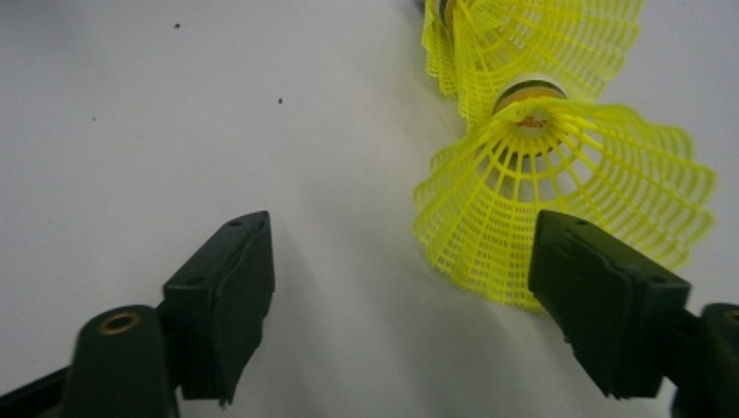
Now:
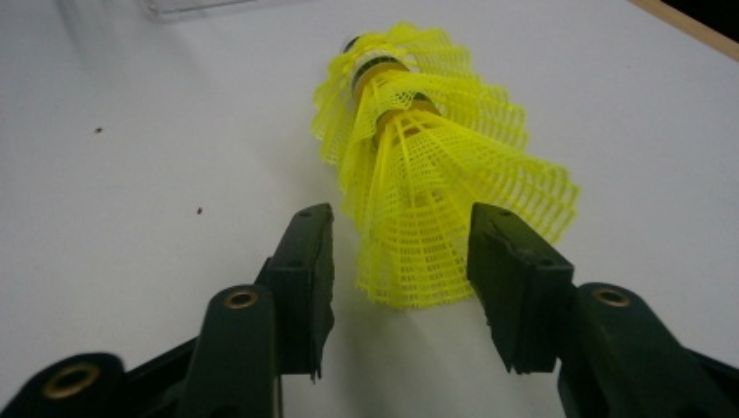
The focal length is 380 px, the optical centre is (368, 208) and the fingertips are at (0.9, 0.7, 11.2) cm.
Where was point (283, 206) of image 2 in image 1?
[374, 115]
